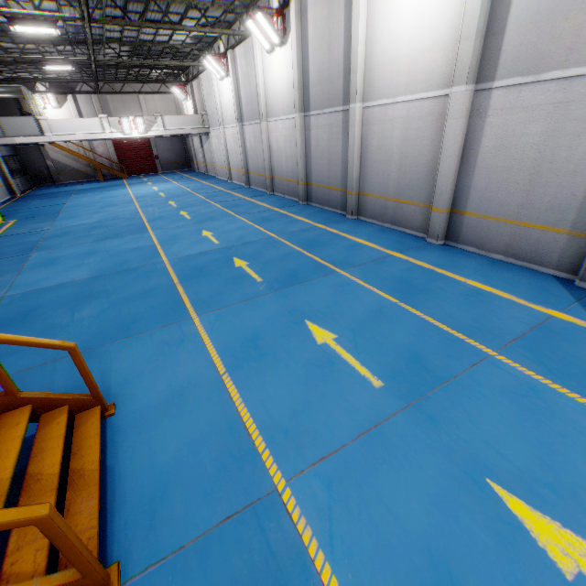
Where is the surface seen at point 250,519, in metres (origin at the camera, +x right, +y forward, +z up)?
(-0.42, 2.90, -2.24)

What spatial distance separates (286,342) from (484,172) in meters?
6.94

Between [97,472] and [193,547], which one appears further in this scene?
[97,472]

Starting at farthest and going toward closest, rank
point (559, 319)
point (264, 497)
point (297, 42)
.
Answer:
point (297, 42), point (559, 319), point (264, 497)

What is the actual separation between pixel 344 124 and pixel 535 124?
6.69 m

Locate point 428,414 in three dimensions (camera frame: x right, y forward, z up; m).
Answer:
(1.77, 3.84, -1.59)

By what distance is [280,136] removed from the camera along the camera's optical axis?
1595cm

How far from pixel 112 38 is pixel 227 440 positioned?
2523 cm

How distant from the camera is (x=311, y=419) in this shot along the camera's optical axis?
3869mm

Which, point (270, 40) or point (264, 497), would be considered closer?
point (264, 497)

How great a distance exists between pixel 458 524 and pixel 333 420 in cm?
157

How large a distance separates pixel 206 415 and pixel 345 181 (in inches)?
436

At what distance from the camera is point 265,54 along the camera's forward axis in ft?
49.0

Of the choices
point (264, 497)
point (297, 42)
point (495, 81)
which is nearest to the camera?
point (264, 497)

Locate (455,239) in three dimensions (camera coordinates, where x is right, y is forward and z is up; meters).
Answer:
(4.92, 8.87, 1.62)

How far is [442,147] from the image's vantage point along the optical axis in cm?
819

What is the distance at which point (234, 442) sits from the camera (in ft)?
12.0

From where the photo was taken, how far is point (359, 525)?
2811 millimetres

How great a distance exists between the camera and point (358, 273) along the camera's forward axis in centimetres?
771

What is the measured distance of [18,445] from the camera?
10.2 ft

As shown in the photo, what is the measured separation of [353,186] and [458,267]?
19.0 feet

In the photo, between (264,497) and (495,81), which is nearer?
(264,497)

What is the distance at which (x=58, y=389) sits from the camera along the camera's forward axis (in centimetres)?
462
